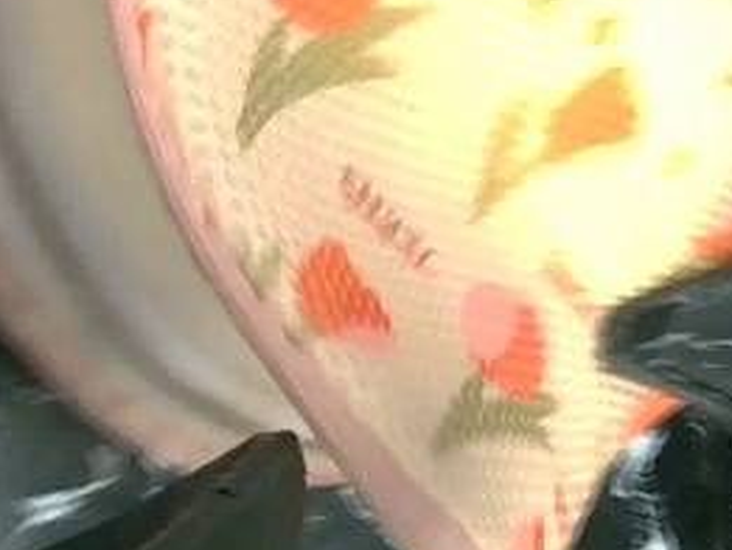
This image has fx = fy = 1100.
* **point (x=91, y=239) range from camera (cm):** 17.7
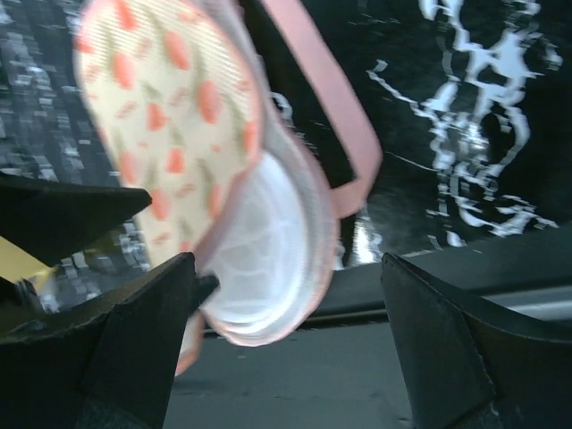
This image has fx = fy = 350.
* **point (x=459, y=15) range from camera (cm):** 19.0
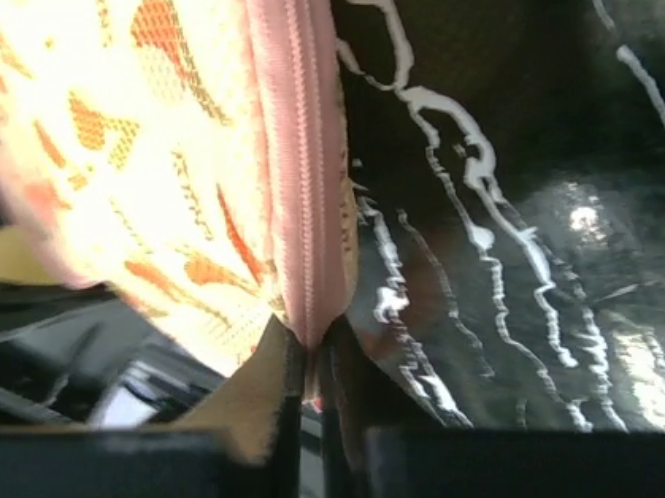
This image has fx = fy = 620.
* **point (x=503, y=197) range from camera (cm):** 14.5
